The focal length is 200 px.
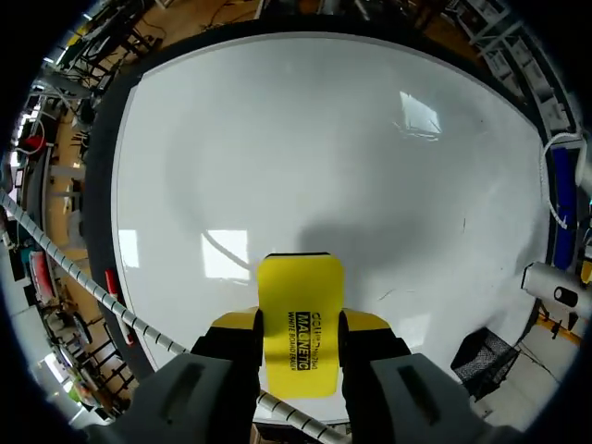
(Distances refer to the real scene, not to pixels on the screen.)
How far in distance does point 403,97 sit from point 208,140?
0.21 meters

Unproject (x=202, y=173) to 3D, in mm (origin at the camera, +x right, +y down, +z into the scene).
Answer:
(-97, -52, 169)

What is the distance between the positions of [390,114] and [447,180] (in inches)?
3.70

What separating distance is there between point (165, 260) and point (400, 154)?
0.27m

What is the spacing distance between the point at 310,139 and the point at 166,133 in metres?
0.17

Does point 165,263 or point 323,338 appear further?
point 165,263

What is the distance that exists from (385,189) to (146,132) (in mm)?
283

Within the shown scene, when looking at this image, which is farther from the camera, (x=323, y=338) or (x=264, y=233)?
(x=264, y=233)

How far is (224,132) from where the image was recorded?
0.17 meters

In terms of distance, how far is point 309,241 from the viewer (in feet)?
0.57

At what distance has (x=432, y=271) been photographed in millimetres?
174

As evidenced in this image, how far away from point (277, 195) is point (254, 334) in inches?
4.75

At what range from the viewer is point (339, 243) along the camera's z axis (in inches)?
6.81

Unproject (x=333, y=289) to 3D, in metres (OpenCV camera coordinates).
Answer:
(0.017, 0.033, 0.096)

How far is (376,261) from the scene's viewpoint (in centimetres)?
17.4

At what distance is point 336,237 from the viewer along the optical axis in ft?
0.57

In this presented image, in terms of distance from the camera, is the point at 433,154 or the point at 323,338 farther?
the point at 433,154

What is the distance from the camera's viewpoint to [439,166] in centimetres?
16.4

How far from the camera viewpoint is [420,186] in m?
0.17

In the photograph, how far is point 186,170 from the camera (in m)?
0.17

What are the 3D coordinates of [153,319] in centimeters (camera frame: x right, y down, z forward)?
(-20.0, 12.6, 18.5)
